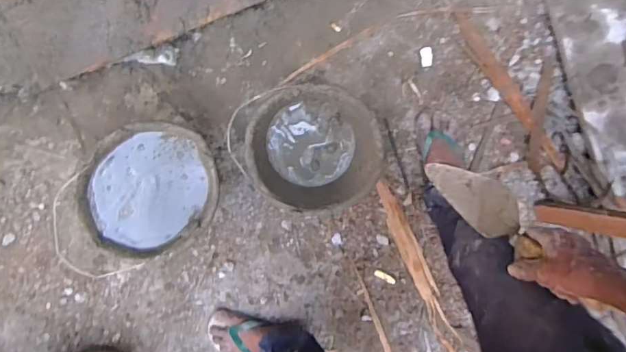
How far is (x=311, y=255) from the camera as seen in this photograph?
1266mm

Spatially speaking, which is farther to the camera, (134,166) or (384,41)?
(384,41)

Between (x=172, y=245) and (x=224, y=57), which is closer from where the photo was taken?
(x=172, y=245)

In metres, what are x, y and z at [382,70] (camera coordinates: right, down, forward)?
(0.177, -0.270, 1.187)

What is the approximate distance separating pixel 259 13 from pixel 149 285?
0.746 metres

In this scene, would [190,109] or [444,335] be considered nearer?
[190,109]

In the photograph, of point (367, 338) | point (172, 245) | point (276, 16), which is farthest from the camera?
point (367, 338)

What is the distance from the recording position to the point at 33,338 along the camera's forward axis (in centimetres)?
122.1

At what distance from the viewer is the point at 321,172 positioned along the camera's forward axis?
115.0cm

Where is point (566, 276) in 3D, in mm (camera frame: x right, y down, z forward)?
(302, 119, 572)

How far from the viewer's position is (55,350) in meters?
1.247

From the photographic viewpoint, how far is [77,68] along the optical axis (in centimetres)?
102.1

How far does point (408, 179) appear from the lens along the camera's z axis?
1.258 metres

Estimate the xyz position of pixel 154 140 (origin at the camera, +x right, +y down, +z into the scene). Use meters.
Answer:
(-0.344, -0.077, 1.014)

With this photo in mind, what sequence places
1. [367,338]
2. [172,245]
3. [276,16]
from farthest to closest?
[367,338], [276,16], [172,245]

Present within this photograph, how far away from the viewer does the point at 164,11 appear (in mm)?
1025

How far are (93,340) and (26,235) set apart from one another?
1.048 ft

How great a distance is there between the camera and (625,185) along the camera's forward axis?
1222mm

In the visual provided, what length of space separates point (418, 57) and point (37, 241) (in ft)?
3.531

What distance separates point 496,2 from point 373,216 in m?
0.635

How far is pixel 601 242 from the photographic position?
1298mm

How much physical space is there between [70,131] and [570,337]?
112.8 centimetres

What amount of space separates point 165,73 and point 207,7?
8.23 inches
